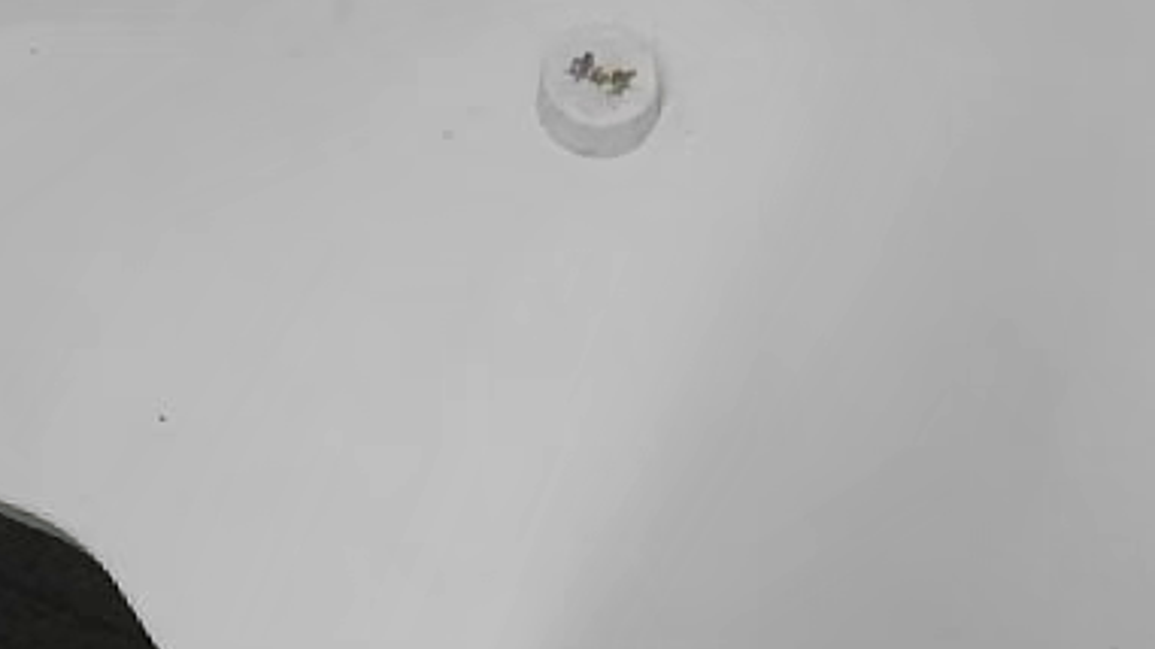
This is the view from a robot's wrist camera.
### Does the width of the white cap exceed 1 cm? Format: JSON
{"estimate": true}

### What distance is the white cap from the camera at? (Unit: centimeters) Format: JSON
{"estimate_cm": 34.9}

